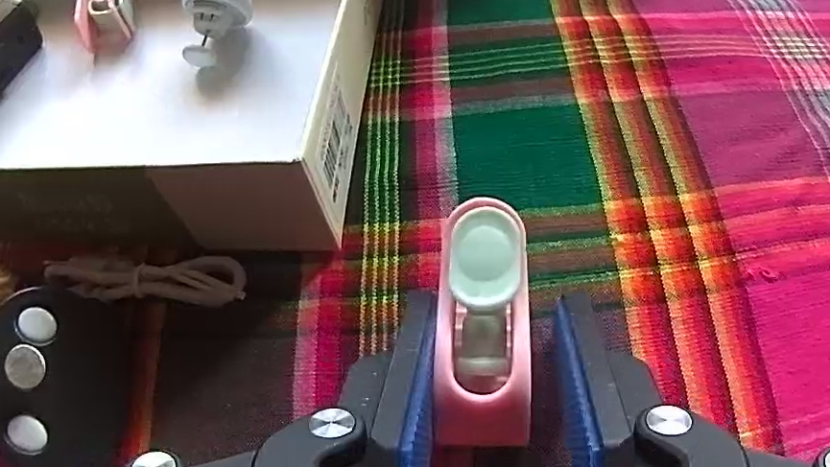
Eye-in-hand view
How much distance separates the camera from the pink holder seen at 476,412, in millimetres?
~101 mm
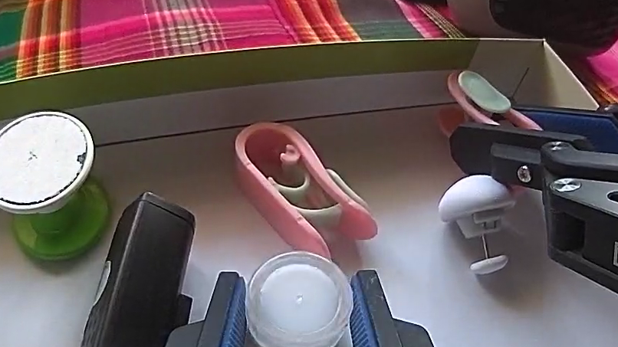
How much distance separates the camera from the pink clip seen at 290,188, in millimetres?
~139 mm
